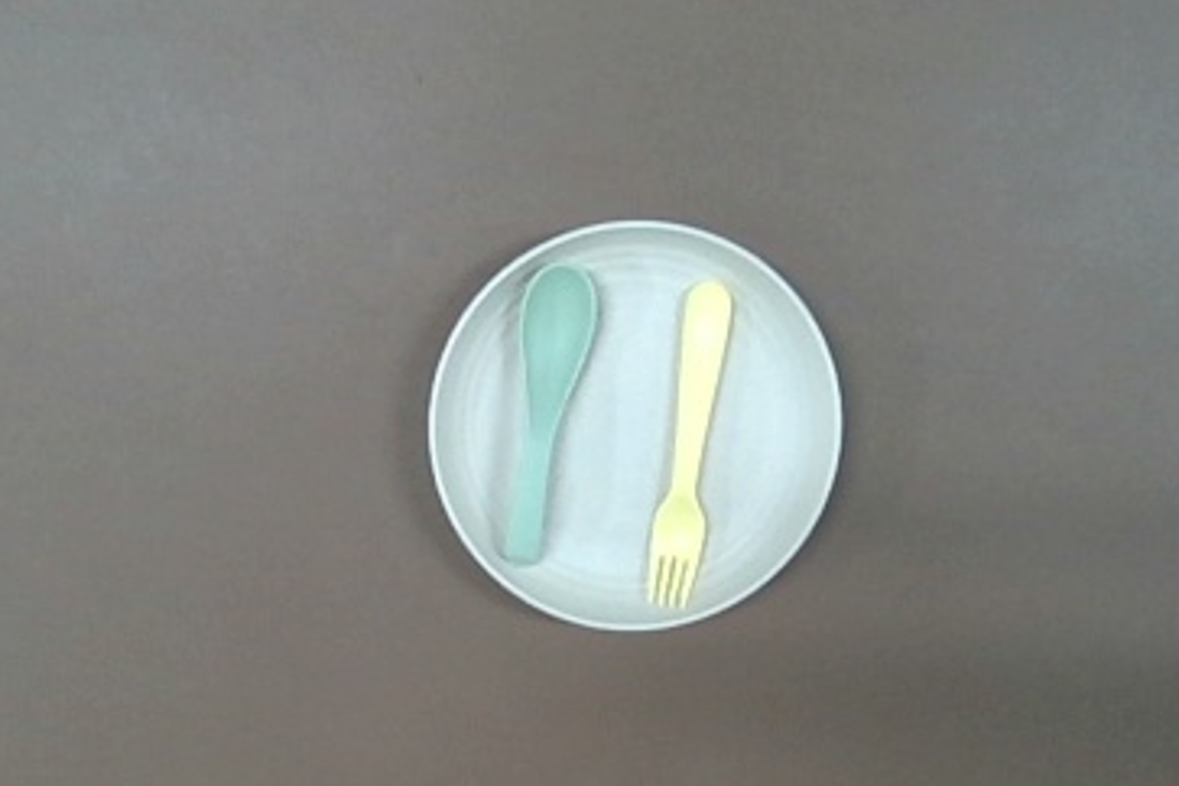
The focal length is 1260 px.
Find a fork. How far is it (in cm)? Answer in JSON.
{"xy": [706, 310], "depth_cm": 60.9}
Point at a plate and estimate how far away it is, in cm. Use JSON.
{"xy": [771, 456], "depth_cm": 62.9}
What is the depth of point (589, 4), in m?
0.604
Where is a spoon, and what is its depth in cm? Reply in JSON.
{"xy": [563, 293], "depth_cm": 60.6}
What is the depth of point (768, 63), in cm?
60.7
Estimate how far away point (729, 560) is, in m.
0.636
